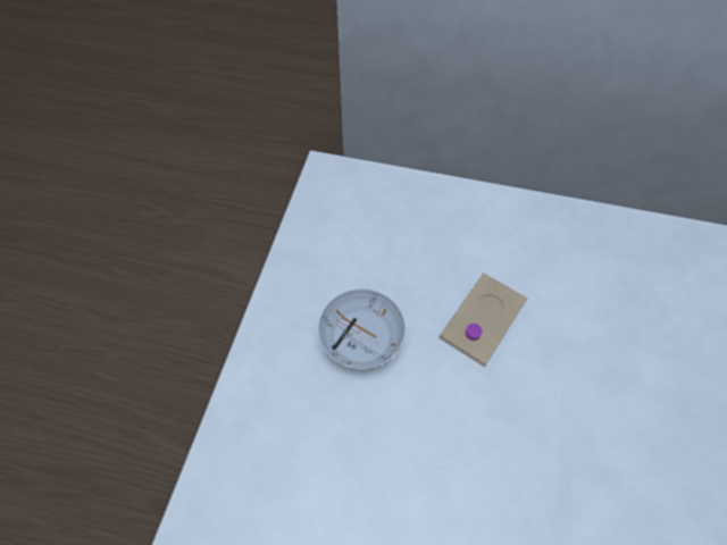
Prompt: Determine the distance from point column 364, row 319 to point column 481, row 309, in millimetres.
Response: 170 mm

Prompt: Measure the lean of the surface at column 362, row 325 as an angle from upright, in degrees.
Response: 90 deg

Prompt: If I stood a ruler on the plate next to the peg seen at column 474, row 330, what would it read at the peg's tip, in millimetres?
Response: 12 mm

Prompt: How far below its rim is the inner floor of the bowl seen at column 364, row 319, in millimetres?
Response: 30 mm

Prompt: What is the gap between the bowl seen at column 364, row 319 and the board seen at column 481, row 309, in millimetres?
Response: 54 mm

